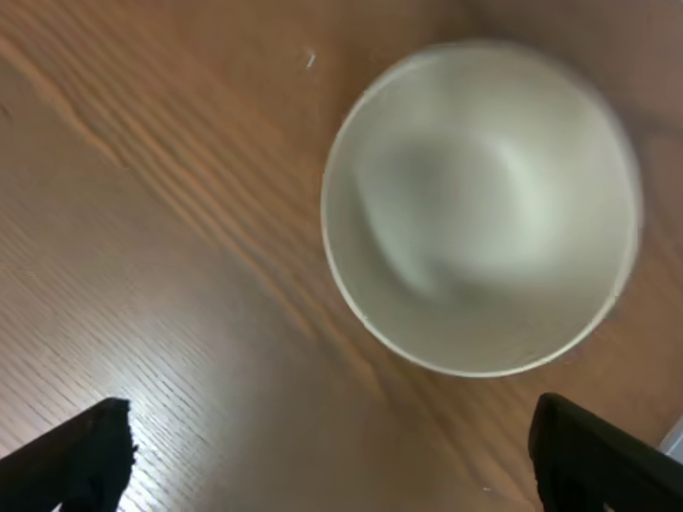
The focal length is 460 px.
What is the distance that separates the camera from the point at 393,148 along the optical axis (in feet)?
0.980

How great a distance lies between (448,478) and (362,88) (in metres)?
0.258

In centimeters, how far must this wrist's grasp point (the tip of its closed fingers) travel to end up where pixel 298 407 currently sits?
20.4

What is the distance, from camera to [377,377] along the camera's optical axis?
296mm

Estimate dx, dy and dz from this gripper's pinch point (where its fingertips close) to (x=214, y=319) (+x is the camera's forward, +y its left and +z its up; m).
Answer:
(0.186, 0.073, -0.005)

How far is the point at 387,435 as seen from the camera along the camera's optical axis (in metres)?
0.297

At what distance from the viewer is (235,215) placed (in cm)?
28.3

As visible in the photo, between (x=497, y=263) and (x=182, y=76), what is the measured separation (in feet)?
0.760

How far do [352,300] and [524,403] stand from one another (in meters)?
0.155

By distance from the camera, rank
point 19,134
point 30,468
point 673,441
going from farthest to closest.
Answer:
point 673,441 → point 19,134 → point 30,468

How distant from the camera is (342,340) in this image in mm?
293

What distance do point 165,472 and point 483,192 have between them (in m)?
0.266

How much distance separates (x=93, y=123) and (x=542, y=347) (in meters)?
0.289

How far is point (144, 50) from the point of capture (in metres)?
0.275

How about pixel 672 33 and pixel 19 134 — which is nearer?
pixel 19 134

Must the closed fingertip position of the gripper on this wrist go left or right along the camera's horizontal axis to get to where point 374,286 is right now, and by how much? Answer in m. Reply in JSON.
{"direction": "right", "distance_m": 0.025}

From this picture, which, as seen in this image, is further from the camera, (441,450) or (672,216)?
(672,216)

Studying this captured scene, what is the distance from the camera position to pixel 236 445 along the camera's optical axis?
283 millimetres

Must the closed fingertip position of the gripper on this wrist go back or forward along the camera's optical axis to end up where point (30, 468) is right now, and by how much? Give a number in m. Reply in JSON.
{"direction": "back", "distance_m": 0.032}

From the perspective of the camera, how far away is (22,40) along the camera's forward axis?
26.4 centimetres

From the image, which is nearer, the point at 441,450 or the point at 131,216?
the point at 131,216

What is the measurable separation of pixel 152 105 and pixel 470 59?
0.186 m

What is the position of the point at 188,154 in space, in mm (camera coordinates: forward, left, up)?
(279, 94, 62)

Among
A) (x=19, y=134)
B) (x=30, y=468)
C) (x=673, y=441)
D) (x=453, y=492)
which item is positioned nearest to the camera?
(x=30, y=468)

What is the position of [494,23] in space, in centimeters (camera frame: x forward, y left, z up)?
(30.9, -10.1, 15.4)

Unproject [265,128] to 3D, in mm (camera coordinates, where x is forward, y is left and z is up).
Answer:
(286, 48, 79)

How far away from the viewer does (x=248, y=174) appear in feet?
0.932
